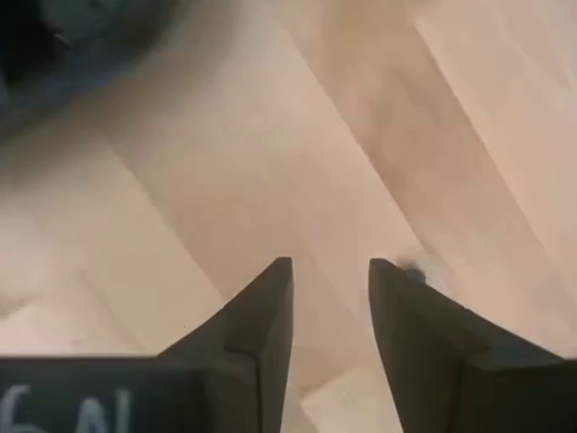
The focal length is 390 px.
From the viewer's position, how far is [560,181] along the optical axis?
177mm

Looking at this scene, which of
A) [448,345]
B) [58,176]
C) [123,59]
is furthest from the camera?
[58,176]

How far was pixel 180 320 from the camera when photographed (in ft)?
0.622

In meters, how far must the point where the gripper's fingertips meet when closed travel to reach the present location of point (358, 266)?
0.078

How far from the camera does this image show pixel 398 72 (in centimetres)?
17.1

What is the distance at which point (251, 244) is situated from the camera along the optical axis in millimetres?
184

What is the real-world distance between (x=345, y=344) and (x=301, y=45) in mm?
141

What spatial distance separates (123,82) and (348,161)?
0.106 metres

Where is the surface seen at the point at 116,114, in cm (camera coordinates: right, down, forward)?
(-7.7, -4.5, 17.6)

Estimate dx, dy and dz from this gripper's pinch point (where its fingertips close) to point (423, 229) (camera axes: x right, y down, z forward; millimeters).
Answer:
(49, -13, 73)

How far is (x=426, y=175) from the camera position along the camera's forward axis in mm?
178

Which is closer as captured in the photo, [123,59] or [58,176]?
[123,59]

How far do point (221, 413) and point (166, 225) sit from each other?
0.148 metres

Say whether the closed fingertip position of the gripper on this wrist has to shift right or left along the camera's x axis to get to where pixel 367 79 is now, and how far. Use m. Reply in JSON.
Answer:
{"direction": "right", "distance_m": 0.021}

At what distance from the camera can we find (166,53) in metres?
0.172

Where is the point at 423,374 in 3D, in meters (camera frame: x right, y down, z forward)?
(0.024, 0.028, 0.069)

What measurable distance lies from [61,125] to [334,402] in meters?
0.184

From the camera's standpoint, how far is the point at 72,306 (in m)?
0.189

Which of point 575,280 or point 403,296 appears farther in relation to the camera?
point 575,280

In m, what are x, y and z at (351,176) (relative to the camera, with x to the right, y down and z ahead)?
(0.029, -0.018, 0.178)

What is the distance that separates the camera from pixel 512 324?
0.188 metres

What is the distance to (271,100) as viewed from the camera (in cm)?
17.4

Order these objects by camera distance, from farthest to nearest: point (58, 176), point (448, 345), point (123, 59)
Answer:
point (58, 176)
point (123, 59)
point (448, 345)

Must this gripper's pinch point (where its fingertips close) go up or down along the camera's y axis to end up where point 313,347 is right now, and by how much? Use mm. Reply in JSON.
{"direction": "down", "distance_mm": 45}

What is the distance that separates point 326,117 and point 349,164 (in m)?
0.023

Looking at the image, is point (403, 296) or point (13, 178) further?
point (13, 178)

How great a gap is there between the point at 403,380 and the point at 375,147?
0.117 m
